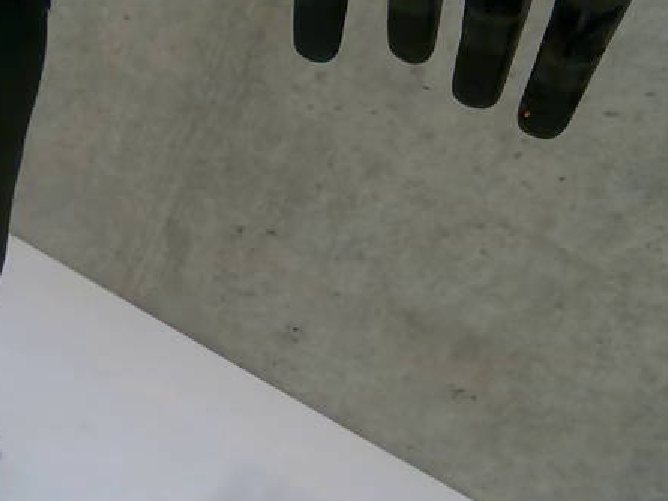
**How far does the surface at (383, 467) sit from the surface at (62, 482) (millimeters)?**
That's roughly 368 millimeters.

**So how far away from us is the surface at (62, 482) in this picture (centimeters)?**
Close to 41.0 centimeters.

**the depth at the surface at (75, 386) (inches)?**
About 20.7 inches.

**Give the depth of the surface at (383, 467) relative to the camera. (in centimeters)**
Close to 66.7 centimeters.

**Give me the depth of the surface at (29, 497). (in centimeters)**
The depth is 38.5 centimeters.

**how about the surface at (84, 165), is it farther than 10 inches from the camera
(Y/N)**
Y

